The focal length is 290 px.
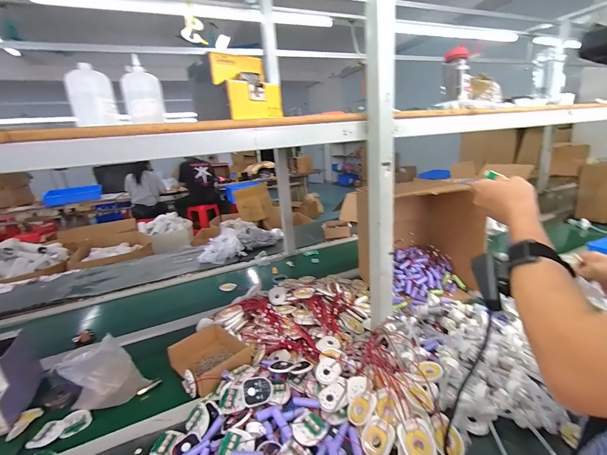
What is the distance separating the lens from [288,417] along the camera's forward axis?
51.3 cm

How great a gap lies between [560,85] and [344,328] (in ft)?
3.494

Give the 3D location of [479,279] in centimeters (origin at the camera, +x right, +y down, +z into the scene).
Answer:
(22.6, 6.6, 37.1)

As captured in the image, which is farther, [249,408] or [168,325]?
[168,325]

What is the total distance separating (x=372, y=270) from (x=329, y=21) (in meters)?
1.281

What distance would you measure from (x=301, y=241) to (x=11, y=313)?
4.576ft

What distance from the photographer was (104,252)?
243.1 cm

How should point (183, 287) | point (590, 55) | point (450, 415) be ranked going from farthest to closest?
point (183, 287)
point (450, 415)
point (590, 55)

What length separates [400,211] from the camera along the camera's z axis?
106.3 cm

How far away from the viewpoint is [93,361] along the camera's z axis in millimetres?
570

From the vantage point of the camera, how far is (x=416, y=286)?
3.015 ft

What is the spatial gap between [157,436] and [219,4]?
1.664 meters

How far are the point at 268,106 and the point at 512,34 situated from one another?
196.0cm

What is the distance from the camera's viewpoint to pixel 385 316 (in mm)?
716

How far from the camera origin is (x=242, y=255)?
1.419 metres

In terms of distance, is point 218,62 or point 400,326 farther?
point 400,326

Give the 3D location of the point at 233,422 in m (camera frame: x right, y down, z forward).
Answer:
(-0.123, 0.344, 0.510)

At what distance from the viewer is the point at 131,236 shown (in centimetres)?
255.7

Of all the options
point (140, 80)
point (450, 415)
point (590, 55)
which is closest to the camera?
point (590, 55)

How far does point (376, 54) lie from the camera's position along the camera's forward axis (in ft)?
1.851

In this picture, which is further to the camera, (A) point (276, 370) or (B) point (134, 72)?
(B) point (134, 72)

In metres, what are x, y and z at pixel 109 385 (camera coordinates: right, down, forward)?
(-0.393, 0.322, 0.588)

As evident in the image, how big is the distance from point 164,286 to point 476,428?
1.151 metres
